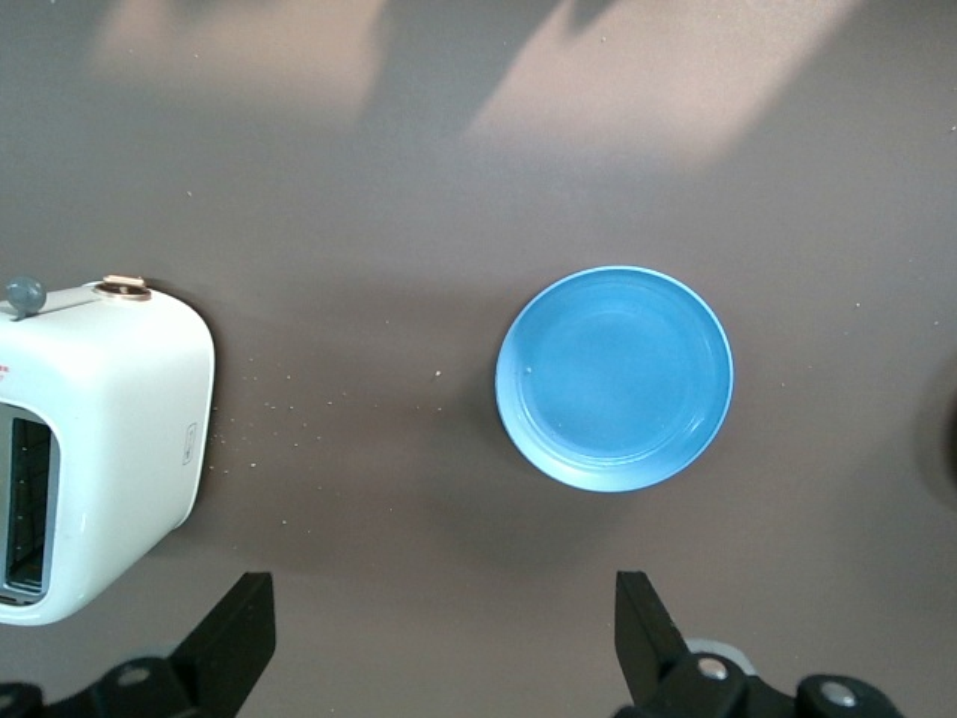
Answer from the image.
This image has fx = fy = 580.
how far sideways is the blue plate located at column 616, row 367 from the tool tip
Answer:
0.126 m to the right
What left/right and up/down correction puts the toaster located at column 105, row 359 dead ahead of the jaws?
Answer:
0.237 m to the left / 0.047 m up
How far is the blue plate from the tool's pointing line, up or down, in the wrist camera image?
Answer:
0.031 m up
